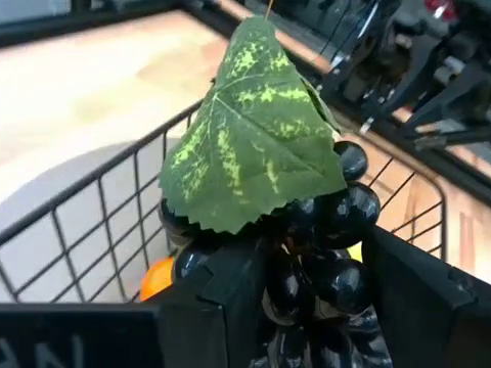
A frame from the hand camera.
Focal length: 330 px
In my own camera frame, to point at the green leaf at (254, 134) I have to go up.
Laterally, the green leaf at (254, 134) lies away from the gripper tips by 0.7in to the left.
